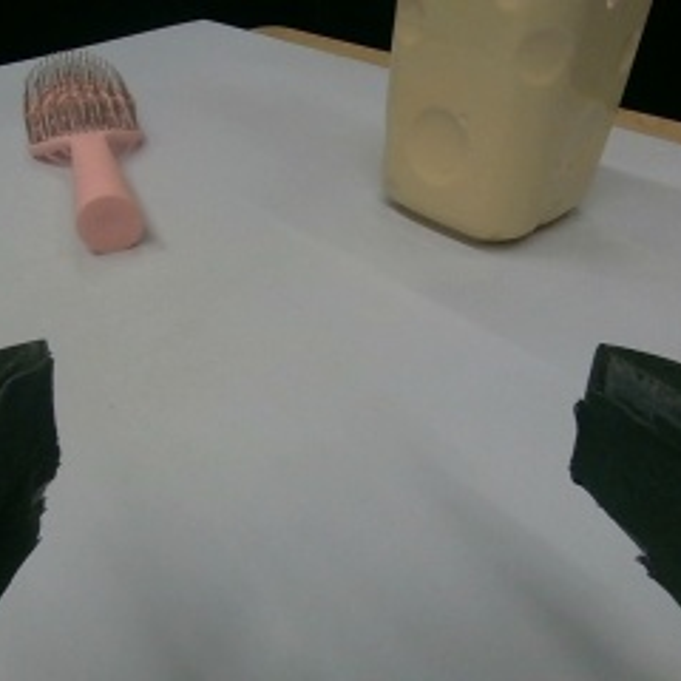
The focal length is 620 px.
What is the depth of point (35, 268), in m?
0.287
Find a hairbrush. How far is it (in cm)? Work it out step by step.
Location: (78, 106)
Endpoints: (32, 151), (129, 151)
Size in the image = 129 - 32 = 97 px
True size ~ 5.9 cm
Depth = focal length * true size / size in the image = 620 * 5.9 / 97 = 37.7 cm
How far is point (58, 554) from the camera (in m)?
0.170
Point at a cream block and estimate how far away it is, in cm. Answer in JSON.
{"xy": [509, 66], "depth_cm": 23.0}
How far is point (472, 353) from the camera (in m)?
0.227
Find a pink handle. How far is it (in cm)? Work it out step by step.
Location: (109, 214)
Endpoints: (77, 195), (128, 190)
Size in the image = sqrt((128 - 77)**2 + (195 - 190)**2) = 51 px
True size ~ 2.3 cm
Depth = focal length * true size / size in the image = 620 * 2.3 / 51 = 28.0 cm
